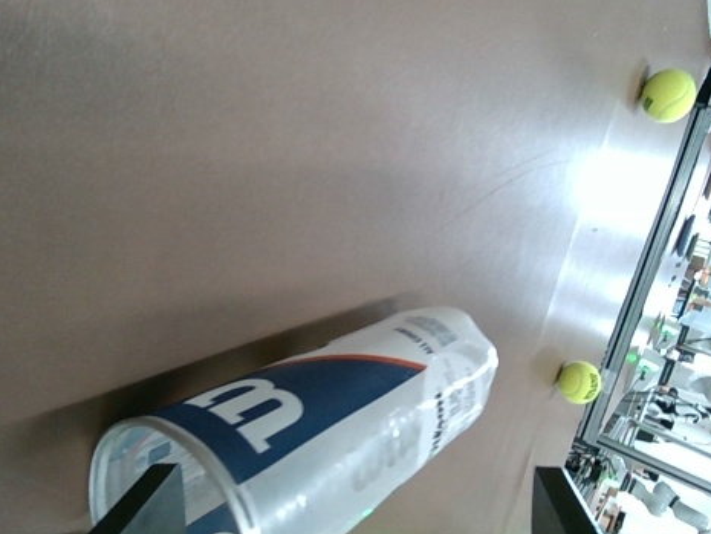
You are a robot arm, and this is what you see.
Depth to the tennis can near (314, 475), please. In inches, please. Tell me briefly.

In camera coordinates, the tennis can near (314, 475) has a depth of 8 in.

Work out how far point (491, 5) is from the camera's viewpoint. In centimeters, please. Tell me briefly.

Looking through the camera, point (491, 5) is about 34 cm away.

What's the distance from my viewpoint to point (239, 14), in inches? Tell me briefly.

Seen from the camera, point (239, 14) lies at a depth of 8 in.

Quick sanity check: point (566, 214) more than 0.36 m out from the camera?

yes

